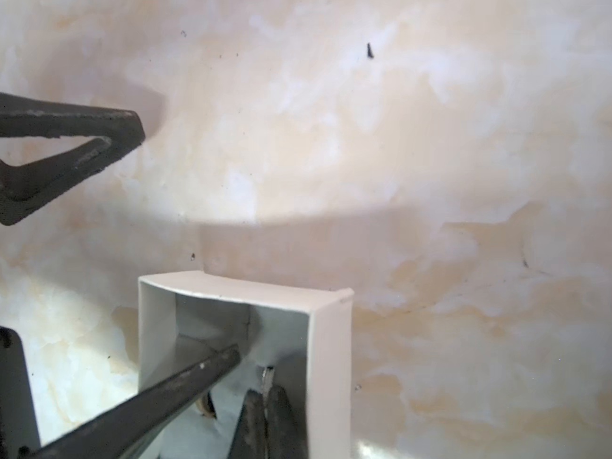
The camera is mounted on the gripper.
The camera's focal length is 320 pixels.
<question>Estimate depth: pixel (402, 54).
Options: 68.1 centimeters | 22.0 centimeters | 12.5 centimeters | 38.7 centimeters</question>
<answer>12.5 centimeters</answer>
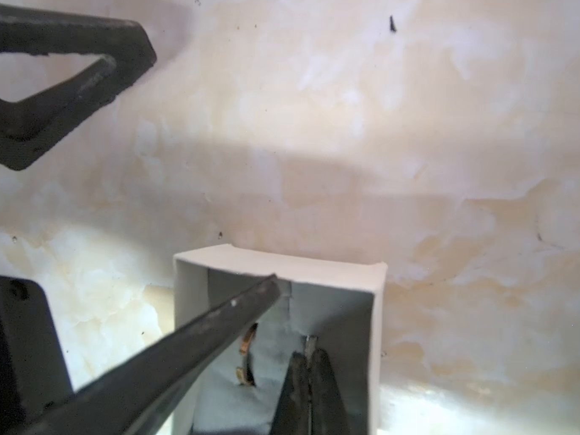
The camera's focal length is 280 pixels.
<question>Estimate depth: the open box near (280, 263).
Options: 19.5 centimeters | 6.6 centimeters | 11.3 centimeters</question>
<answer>11.3 centimeters</answer>
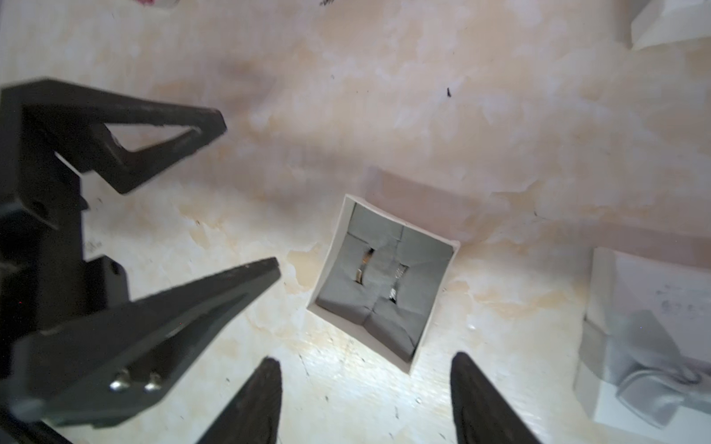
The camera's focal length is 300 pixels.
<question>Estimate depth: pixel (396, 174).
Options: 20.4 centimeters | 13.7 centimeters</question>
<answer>20.4 centimeters</answer>
